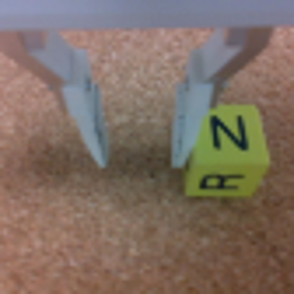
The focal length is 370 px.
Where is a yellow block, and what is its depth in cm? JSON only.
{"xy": [229, 155], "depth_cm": 16.4}
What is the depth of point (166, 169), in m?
0.20
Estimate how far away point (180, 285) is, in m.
0.17
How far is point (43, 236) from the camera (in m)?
0.18
